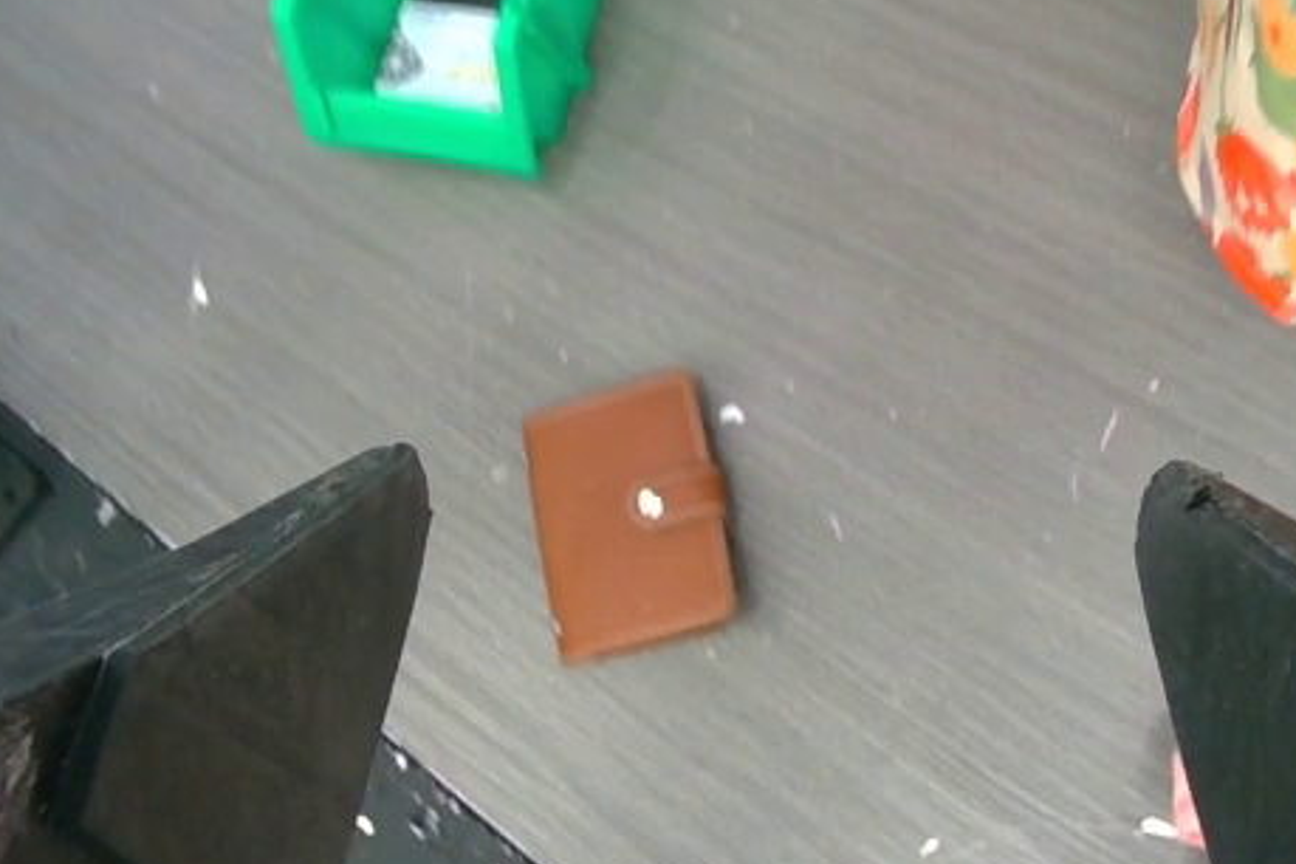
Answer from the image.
The physical width of the brown leather cover comes out to 0.08 m.
The brown leather cover is at a depth of 0.50 m.
